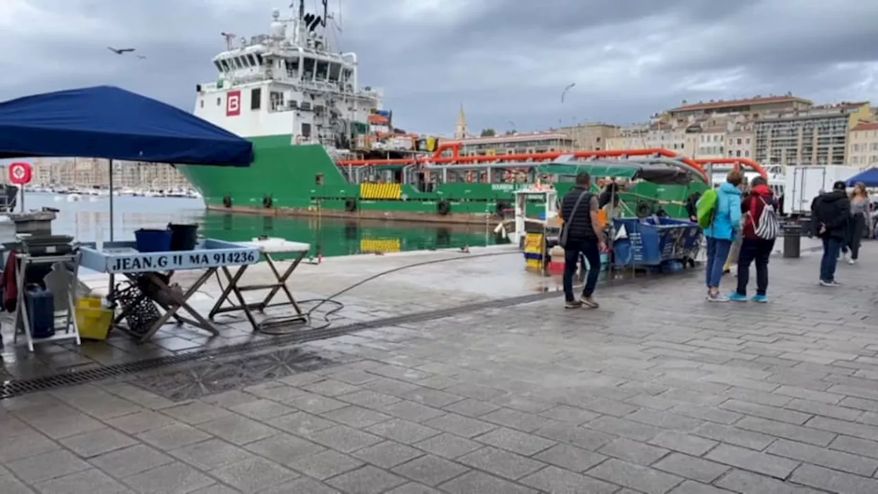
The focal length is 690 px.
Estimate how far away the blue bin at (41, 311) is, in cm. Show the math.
Edges: (38, 285), (41, 338)
True size: about 38.5 cm
Size in pixels = sqrt((41 - 38)^2 + (338 - 285)^2) = 53 px
Distance from the camera = focal length * true size / size in pixels = 690 * 38.5 / 53 = 501.2 cm
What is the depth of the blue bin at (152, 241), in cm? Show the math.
Edges: (135, 240), (170, 240)
True size: about 26.0 cm
Size in pixels = 170 - 135 = 35 px
Distance from the camera = focal length * true size / size in pixels = 690 * 26.0 / 35 = 512.6 cm
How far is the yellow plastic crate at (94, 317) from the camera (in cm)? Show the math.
Edges: (94, 294), (94, 339)
True size: about 33.5 cm
Size in pixels = 339 - 294 = 45 px
Distance from the camera = focal length * true size / size in pixels = 690 * 33.5 / 45 = 513.7 cm
